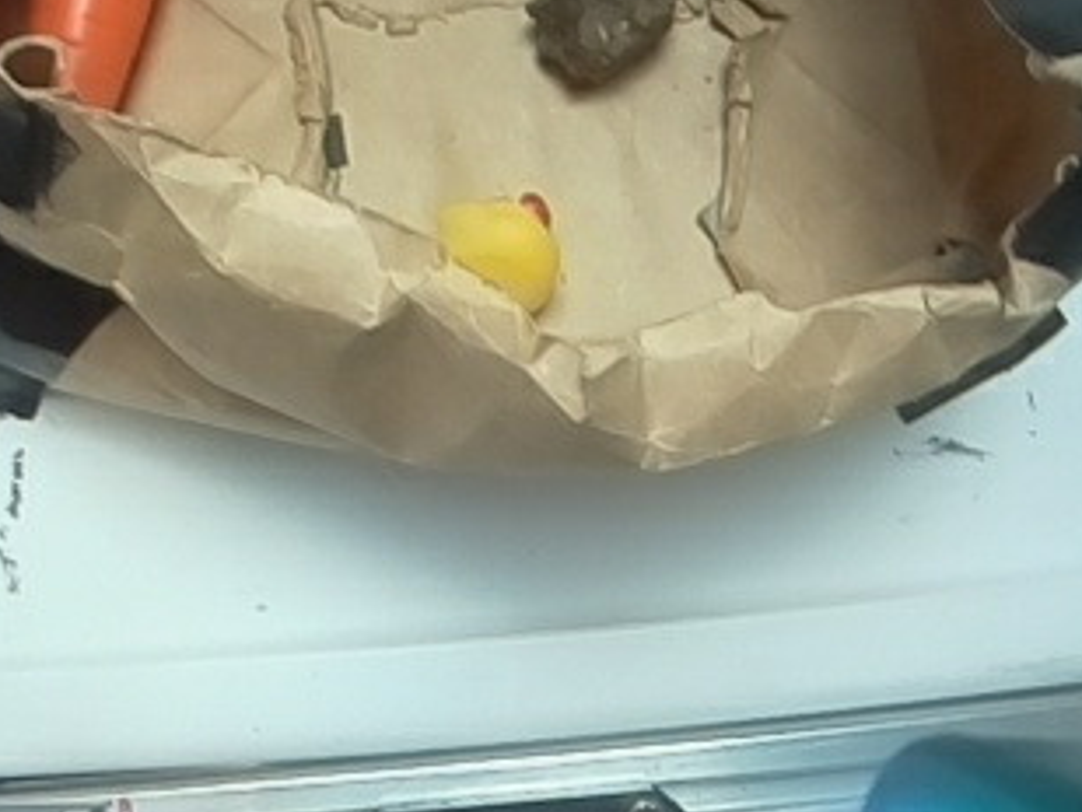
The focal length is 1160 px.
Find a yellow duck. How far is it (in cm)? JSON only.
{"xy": [495, 236], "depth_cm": 27.4}
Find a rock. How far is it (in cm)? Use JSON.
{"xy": [604, 15], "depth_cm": 28.9}
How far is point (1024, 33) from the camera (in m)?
0.197
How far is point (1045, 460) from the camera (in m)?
0.288
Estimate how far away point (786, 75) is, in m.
0.297
